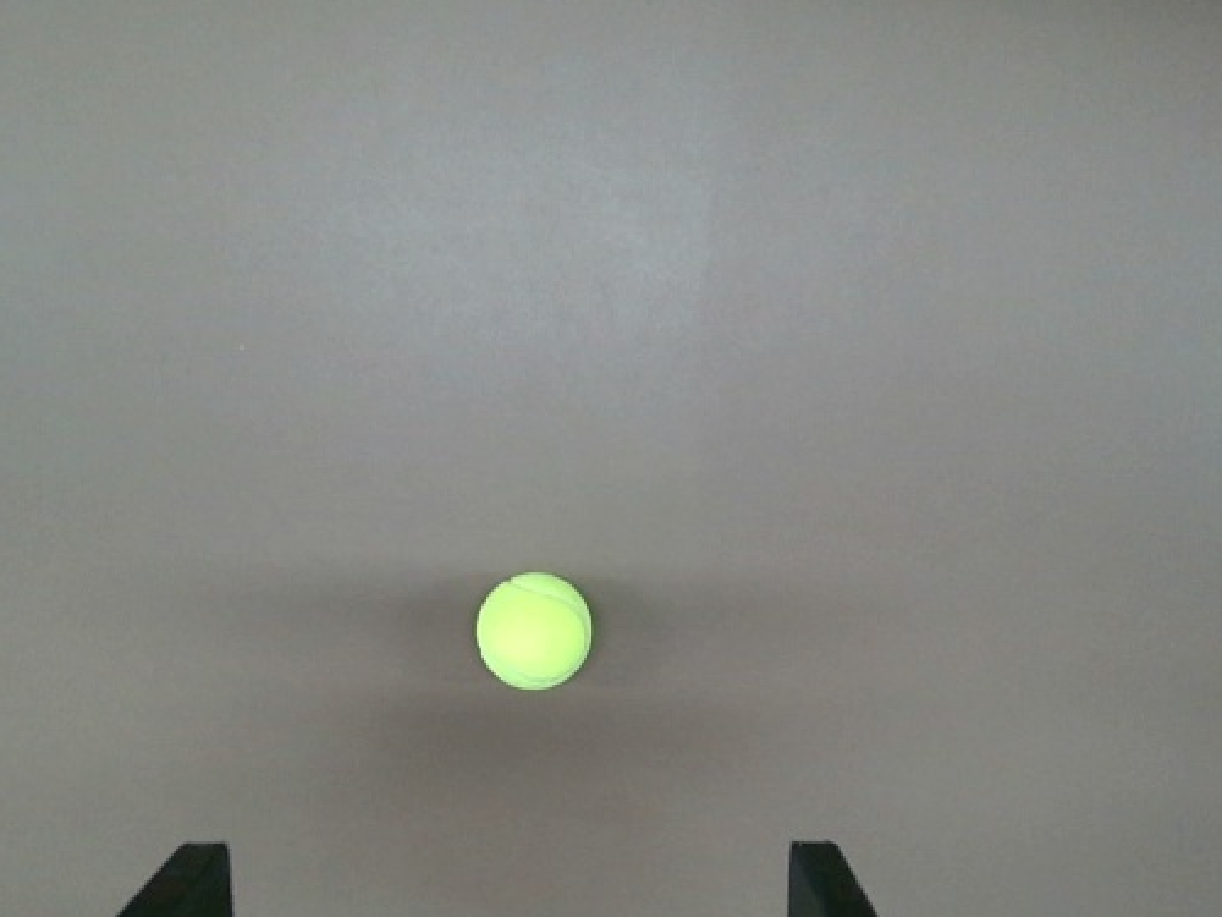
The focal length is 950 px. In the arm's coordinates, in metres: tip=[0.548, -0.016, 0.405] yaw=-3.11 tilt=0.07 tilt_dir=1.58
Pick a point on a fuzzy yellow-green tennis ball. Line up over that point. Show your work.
Fuzzy yellow-green tennis ball: pixel (534, 617)
Going straight down, the gripper lands at: (556, 507)
Error right in the image: about -0.011 m
Error up in the image: about -0.047 m
Image right, in the arm's axes = (cos(yaw), sin(yaw)) = (cos(-3.11), sin(-3.11)) = (-1.000, -0.032)
Image up, in the arm's axes = (-sin(yaw), cos(yaw)) = (0.032, -1.000)
Move = error right * image right + error up * image up = -0.011 * (-1.000, -0.032) + (-0.047) * (0.032, -1.000) = (0.009, 0.047) m
Target = tip + move = (0.548, -0.016) + (0.009, 0.047) = (0.557, 0.031) m
Length of the move = sqrt(0.009^2 + 0.047^2) = 0.048 m
Lined up already (within 0.02 m)? 0.048 >= 0.02, so no
